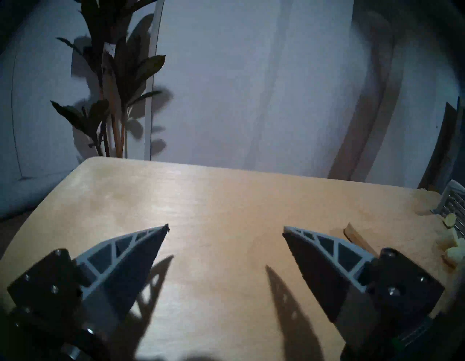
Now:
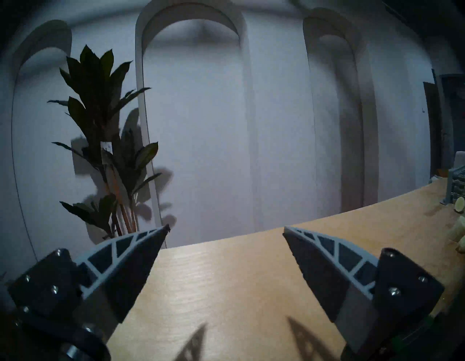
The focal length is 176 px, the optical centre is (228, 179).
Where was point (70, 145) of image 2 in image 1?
[72, 42]
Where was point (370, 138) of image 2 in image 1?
[379, 126]
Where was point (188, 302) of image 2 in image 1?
[177, 217]
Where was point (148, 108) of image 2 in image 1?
[163, 17]
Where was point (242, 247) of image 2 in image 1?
[238, 180]
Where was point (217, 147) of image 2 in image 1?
[227, 80]
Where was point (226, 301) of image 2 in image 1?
[216, 225]
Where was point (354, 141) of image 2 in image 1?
[363, 123]
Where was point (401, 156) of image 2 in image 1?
[400, 156]
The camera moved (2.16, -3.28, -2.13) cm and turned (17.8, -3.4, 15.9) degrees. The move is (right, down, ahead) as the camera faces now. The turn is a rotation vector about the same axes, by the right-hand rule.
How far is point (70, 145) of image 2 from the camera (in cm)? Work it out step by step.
In image 1: (72, 42)
Lens distortion: too large to triangulate
Estimated depth ~ 111.0 cm
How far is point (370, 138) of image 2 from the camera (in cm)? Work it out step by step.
In image 1: (379, 126)
Lens distortion: too large to triangulate
Estimated depth ~ 162.8 cm
